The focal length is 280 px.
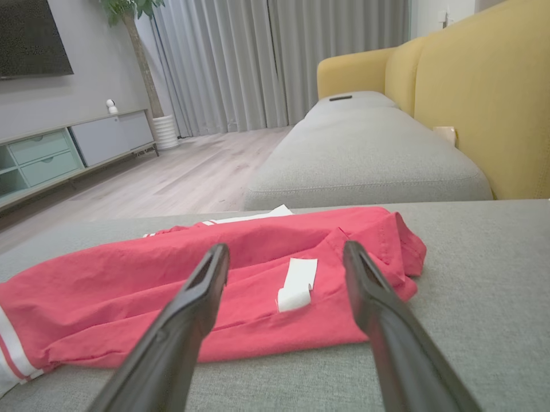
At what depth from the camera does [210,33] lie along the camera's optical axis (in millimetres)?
3609

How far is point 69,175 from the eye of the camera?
2128mm

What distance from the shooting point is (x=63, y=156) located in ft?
6.856

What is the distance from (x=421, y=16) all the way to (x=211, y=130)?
2780 millimetres

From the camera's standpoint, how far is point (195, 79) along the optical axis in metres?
3.882

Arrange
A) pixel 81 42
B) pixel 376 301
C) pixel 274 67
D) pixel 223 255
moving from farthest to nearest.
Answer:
pixel 274 67
pixel 81 42
pixel 223 255
pixel 376 301

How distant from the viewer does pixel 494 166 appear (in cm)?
59.9

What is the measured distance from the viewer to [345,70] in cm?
263.4

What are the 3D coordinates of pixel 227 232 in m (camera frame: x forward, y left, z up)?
(0.279, 0.047, -0.026)

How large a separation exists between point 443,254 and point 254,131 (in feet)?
11.866

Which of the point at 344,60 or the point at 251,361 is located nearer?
the point at 251,361

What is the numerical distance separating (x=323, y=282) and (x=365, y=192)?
41.8 centimetres

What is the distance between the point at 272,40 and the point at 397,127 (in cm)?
313.7

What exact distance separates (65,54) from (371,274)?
3.261 meters

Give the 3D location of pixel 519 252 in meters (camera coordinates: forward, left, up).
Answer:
(0.253, -0.232, -0.043)

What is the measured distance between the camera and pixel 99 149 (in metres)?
2.400

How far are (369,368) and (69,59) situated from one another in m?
3.379

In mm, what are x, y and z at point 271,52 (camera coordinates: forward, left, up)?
(3544, 43, 1854)

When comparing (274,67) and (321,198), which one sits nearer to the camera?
(321,198)

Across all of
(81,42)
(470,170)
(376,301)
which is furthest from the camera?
(81,42)

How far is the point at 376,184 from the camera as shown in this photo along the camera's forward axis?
1.951 ft

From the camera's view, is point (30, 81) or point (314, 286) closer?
point (314, 286)

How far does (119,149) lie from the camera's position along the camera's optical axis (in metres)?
2.622
